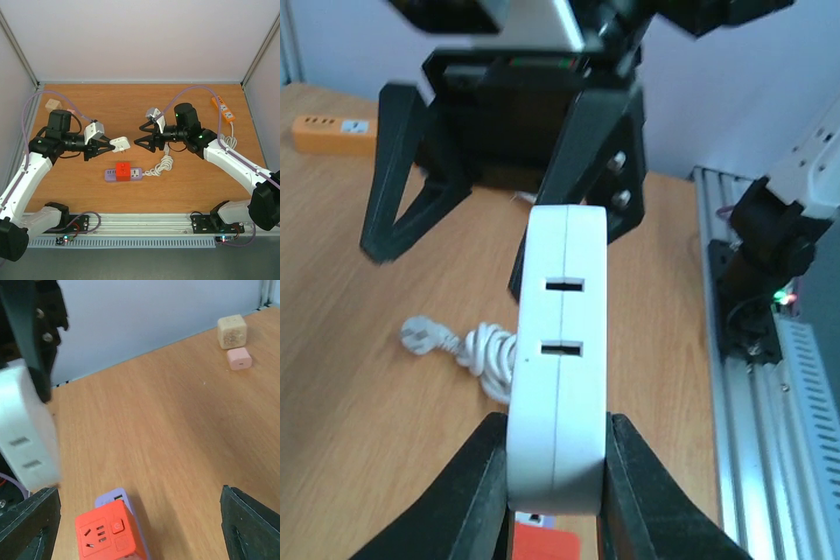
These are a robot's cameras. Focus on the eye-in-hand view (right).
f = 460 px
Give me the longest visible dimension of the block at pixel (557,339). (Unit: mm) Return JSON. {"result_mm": 57}
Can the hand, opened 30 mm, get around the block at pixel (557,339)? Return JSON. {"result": true}
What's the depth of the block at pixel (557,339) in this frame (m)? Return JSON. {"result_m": 0.08}
